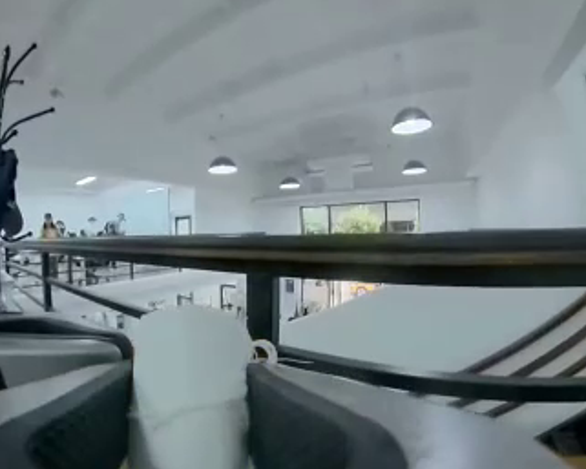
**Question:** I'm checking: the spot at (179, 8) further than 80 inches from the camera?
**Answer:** yes

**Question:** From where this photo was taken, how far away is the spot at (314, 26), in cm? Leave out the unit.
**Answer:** 390

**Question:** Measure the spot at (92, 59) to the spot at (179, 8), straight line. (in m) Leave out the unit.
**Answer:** 1.94

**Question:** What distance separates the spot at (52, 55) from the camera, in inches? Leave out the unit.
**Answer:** 114

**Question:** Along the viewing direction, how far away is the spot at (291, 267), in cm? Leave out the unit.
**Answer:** 51

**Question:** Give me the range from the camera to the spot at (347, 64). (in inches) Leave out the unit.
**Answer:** 191

